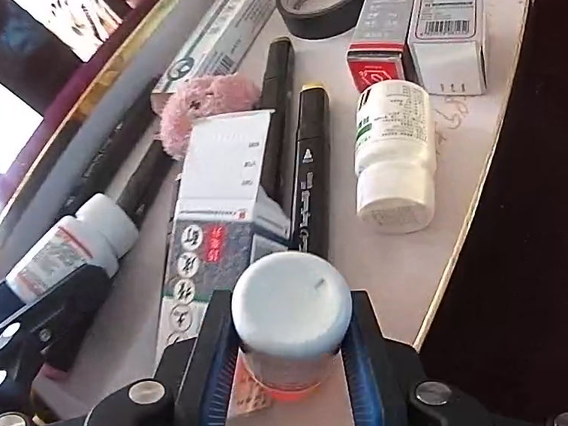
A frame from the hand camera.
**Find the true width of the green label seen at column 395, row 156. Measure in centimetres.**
About 3.1 centimeters

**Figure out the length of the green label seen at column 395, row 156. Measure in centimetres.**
About 6.0 centimeters

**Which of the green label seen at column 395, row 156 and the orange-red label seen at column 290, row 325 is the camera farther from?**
The green label

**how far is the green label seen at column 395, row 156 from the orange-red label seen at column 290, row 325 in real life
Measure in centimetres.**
About 8.8 centimeters

